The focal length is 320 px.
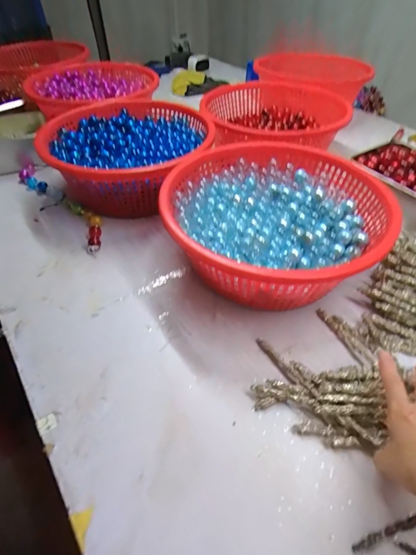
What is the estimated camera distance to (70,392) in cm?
43.0

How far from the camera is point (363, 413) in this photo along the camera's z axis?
391 millimetres

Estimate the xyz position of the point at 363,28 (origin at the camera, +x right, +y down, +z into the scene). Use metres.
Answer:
(0.735, -1.182, 1.539)

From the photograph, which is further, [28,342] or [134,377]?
[28,342]

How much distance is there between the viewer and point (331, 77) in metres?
1.00

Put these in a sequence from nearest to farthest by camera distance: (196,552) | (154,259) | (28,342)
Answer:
(196,552)
(28,342)
(154,259)

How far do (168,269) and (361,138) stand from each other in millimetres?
762

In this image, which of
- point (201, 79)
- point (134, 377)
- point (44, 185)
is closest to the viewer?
point (134, 377)

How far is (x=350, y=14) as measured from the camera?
152.3 centimetres

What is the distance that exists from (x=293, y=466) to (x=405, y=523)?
11.8 centimetres

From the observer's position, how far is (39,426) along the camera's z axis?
40.4cm

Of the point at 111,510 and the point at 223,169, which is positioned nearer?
the point at 111,510

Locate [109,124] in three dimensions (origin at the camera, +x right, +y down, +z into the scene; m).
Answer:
(-0.235, -0.365, 0.773)

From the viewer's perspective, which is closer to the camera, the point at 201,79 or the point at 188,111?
the point at 188,111

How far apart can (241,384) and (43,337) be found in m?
0.30

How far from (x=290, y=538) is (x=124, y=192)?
56.2cm

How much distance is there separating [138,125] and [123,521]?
0.77 metres

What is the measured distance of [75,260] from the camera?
1.977ft

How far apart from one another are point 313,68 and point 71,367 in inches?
43.28

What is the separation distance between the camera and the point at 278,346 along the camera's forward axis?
0.48 m

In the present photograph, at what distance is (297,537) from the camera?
32.5 centimetres

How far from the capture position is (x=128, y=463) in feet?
1.24

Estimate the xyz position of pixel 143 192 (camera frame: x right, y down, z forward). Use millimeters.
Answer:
(-124, -162, 622)
